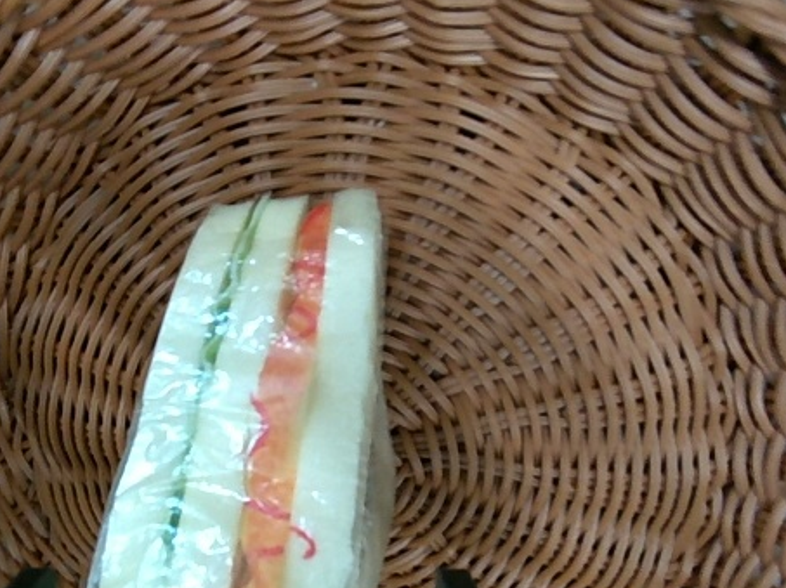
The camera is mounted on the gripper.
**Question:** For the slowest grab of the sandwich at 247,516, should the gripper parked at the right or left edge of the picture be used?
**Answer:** Right

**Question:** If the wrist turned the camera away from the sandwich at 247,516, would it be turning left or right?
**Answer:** Right

